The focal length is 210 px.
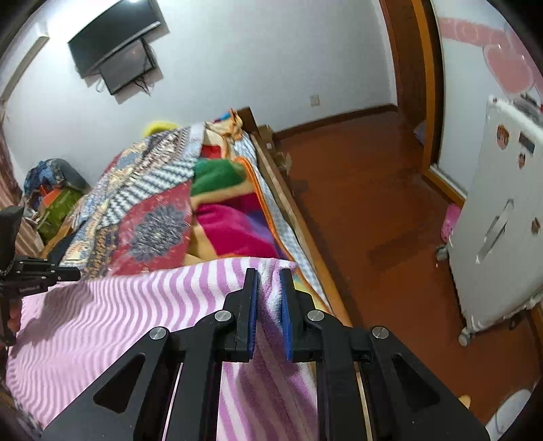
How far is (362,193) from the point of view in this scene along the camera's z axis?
971 mm

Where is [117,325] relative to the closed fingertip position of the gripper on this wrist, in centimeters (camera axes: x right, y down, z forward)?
(-15.6, 6.8, 3.1)

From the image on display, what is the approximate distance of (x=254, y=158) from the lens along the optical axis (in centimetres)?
62.4

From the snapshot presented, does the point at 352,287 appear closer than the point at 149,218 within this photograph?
No

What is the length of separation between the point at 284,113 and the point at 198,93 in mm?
695

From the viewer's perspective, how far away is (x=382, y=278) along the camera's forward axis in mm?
659

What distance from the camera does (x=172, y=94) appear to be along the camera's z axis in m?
1.193

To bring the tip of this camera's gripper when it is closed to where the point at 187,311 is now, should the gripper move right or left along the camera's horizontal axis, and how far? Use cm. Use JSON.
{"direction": "left", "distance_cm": 6.3}

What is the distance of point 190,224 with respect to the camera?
0.320m

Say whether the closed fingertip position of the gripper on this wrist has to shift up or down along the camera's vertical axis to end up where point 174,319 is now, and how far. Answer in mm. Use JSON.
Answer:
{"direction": "down", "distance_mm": 39}

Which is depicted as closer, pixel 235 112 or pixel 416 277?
pixel 416 277

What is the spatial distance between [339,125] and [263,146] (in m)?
1.137

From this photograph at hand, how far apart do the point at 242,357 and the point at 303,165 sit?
1295 mm

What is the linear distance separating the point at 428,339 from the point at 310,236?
0.550 meters

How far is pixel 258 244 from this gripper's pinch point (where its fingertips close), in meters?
0.178

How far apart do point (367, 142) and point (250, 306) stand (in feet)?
4.959

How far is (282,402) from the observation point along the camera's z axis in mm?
88

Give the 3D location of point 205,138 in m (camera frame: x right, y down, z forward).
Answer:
(-0.168, -0.244, 0.535)

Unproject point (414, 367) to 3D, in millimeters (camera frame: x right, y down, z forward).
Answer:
(49, 46, 44)

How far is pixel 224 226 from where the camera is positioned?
320mm

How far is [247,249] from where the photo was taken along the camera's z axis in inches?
11.68

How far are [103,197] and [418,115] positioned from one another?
2.092 metres

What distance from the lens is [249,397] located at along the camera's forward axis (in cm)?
8.9

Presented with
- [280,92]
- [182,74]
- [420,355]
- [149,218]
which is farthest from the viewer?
[280,92]

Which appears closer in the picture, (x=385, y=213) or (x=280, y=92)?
(x=385, y=213)

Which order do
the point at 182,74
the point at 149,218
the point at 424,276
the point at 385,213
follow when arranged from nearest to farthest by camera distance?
1. the point at 149,218
2. the point at 424,276
3. the point at 385,213
4. the point at 182,74

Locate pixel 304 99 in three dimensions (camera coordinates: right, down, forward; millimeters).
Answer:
(310, -1013, 1448)
